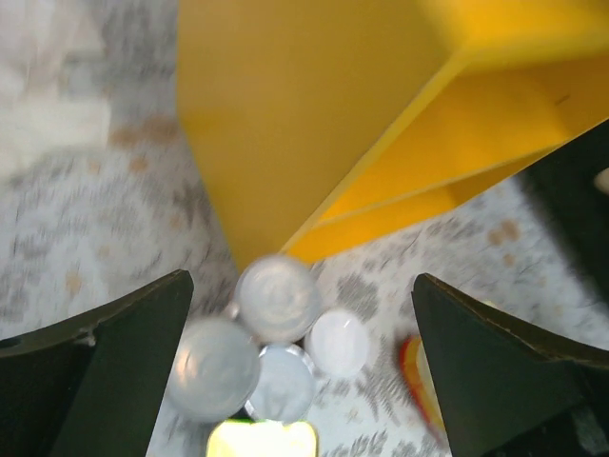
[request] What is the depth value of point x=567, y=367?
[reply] Roughly 6.1 cm.
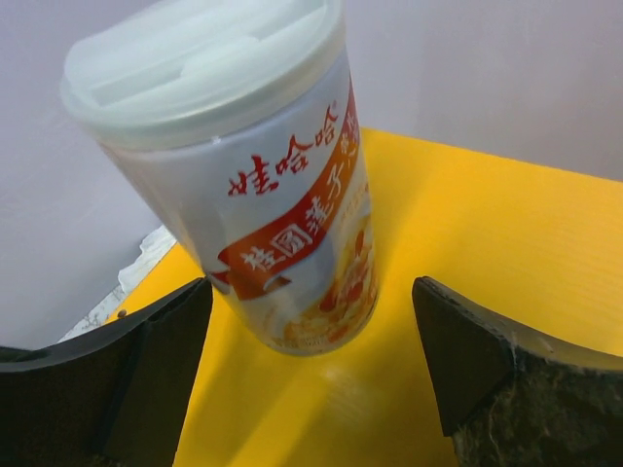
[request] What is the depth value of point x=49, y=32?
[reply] Roughly 49.6 cm.
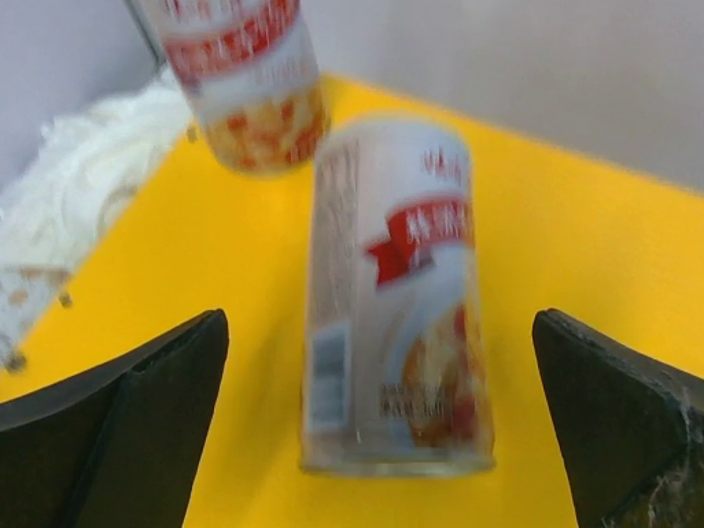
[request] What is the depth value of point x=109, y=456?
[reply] Roughly 8.8 cm.
